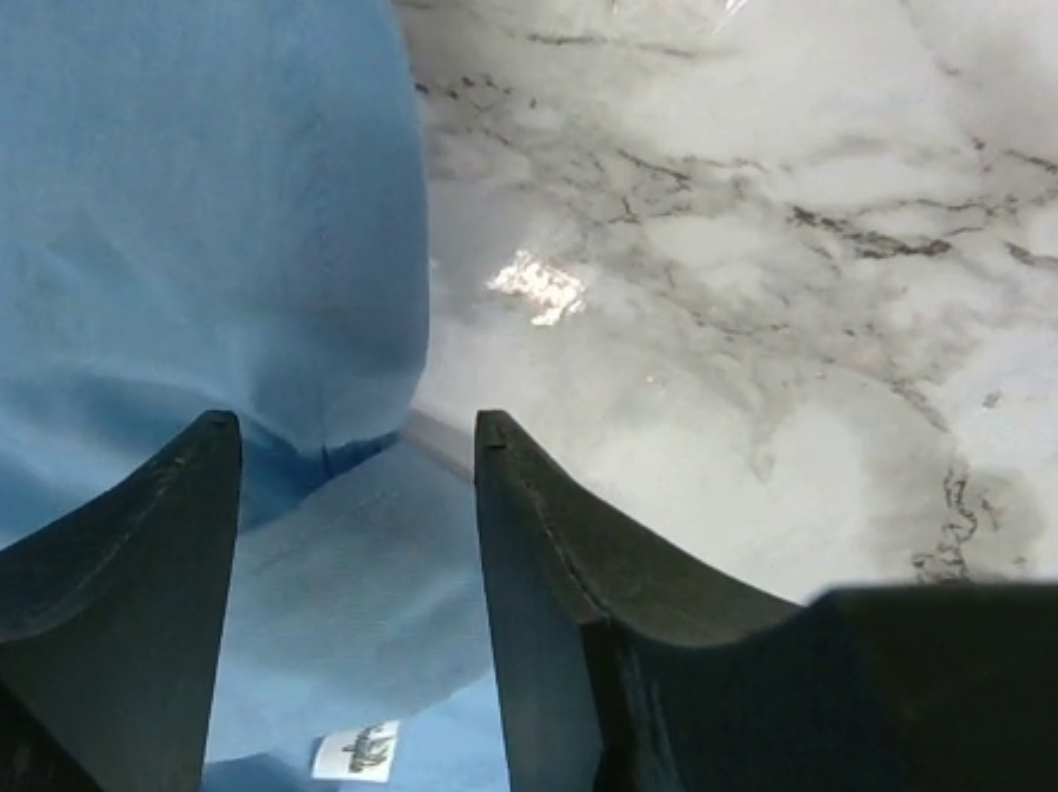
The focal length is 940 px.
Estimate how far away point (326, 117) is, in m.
0.139
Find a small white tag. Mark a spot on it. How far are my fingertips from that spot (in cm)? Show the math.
Where the fingertips would meet: pixel (355, 429), depth ≈ 14.9 cm
Small white tag: pixel (368, 752), depth ≈ 22.0 cm
Ahead = object depth − fingertip depth = 22.0 − 14.9 = 7.1 cm
Right of the fingertips ≈ 0.0 cm
Down from the fingertips ≈ 8.7 cm
Total distance = √(ahead² + right² + down²) = √(7.1² + 0.0² + 8.7²) = 11.2 cm
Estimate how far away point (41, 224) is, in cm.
14.5
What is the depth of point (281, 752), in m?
0.218
